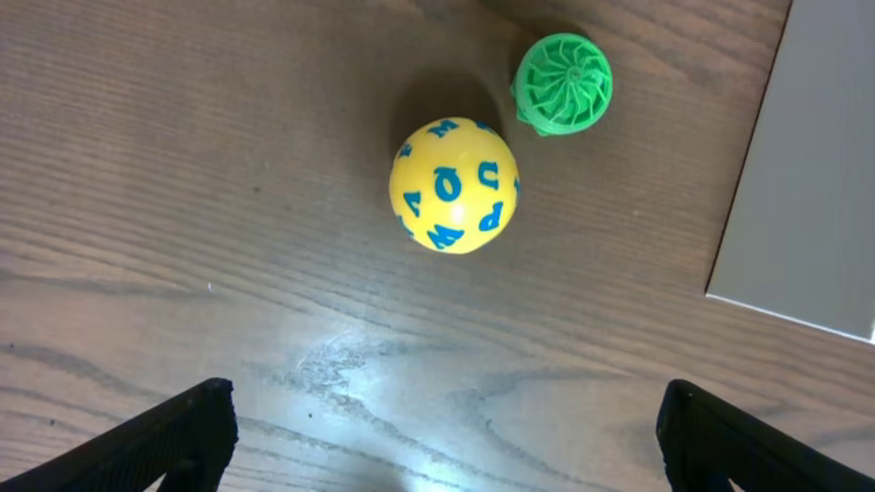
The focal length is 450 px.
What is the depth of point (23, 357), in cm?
24.9
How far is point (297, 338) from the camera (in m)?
0.259
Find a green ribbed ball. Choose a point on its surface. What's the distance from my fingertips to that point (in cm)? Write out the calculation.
Where the fingertips would meet: pixel (436, 404), depth ≈ 9.5 cm
Green ribbed ball: pixel (561, 84), depth ≈ 22.8 cm
Forward = object depth - fingertip depth = 22.8 - 9.5 = 13.3 cm
Right of the fingertips ≈ 6.3 cm
Down from the fingertips ≈ -11.8 cm
Distance = √(forward² + right² + down²) = √(13.3² + 6.3² + (-11.8)²) = 18.9 cm
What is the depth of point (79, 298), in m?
0.249
